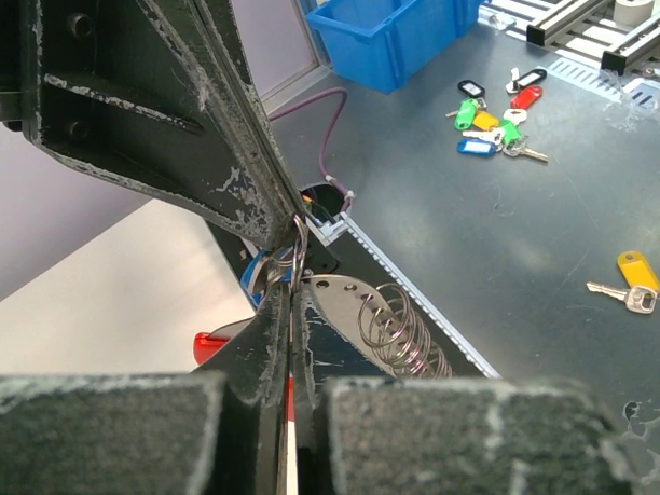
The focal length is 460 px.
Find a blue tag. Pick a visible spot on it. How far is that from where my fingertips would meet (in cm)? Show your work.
Where the fingertips would meet: at (292, 293), depth ≈ 14.9 cm
Blue tag: at (473, 147), depth ≈ 57.8 cm
Ahead = object depth - fingertip depth = 57.8 - 14.9 = 42.9 cm
Right of the fingertips ≈ 22.3 cm
Down from the fingertips ≈ -13.1 cm
Total distance = √(ahead² + right² + down²) = √(42.9² + 22.3² + (-13.1)²) = 50.1 cm
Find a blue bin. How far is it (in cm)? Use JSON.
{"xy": [387, 23], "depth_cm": 62.0}
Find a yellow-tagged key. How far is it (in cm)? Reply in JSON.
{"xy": [635, 267], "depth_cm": 42.3}
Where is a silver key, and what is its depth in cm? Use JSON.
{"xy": [638, 296], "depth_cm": 40.8}
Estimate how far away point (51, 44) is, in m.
0.125
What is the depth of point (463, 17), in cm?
70.9
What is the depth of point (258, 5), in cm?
73.2
